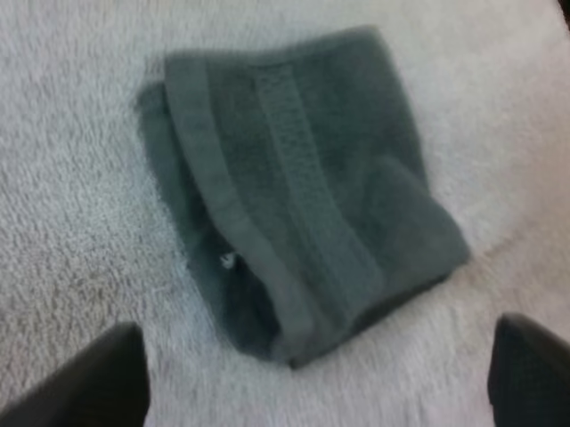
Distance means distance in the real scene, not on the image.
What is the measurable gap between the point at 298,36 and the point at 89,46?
0.414 feet

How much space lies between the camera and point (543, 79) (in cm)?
49.5

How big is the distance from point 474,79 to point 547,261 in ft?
0.497

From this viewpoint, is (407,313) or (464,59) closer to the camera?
(407,313)

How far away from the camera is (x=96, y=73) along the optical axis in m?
0.239

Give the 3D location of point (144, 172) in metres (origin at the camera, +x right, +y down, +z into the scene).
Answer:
(-0.067, -0.022, 0.239)

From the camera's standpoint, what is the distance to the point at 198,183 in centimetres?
24.5

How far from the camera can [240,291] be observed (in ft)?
0.794

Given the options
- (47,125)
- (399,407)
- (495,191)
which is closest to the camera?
(47,125)

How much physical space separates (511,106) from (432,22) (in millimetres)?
100

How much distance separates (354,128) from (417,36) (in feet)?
0.419

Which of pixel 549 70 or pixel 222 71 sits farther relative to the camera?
pixel 549 70

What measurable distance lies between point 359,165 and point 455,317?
11.7 cm

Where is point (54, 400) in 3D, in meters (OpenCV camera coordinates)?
(-0.033, 0.024, 0.073)

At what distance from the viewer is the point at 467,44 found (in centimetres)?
43.2

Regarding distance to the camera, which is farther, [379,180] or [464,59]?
[464,59]

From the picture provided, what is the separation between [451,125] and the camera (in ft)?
1.281

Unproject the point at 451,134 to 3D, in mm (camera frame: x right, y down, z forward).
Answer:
(109, -63, 388)

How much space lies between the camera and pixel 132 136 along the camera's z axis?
0.240 m

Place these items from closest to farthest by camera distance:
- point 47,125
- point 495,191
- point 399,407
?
point 47,125 → point 399,407 → point 495,191

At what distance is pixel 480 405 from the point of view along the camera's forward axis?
12.89 inches

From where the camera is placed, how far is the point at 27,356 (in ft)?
0.632
